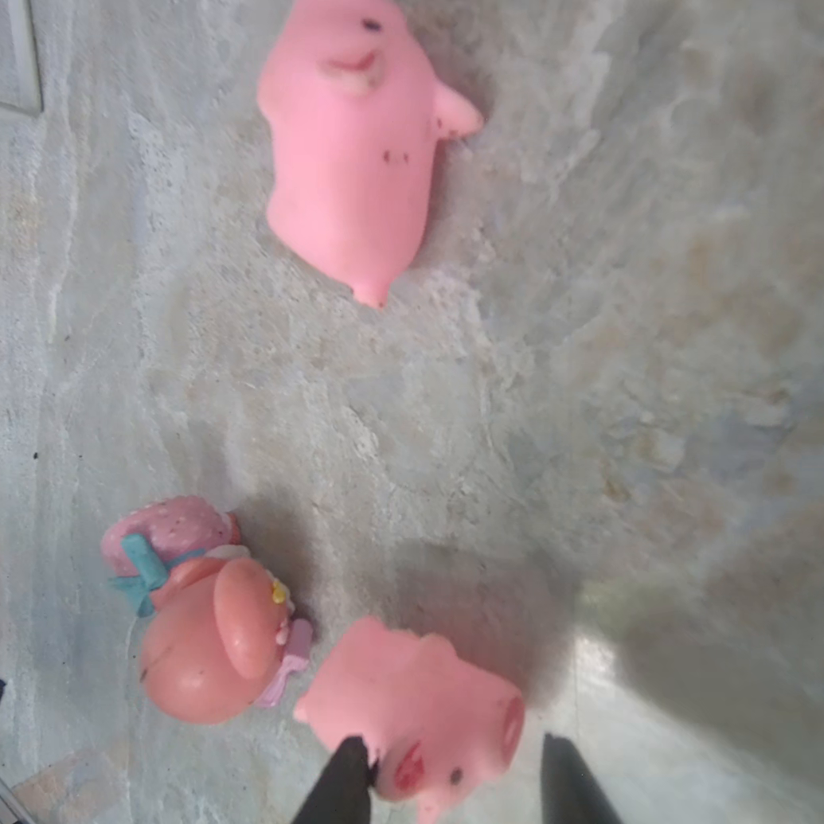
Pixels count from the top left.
How deep is the toppled pig at (417, 711) relative to the fingertips, in the gripper's pointing direction? (Unit: inches) Just the number. -> 0.4
Sideways distance, fingertips to the toppled pig at (417, 711)? (Unit: inches) -> 0.4 left
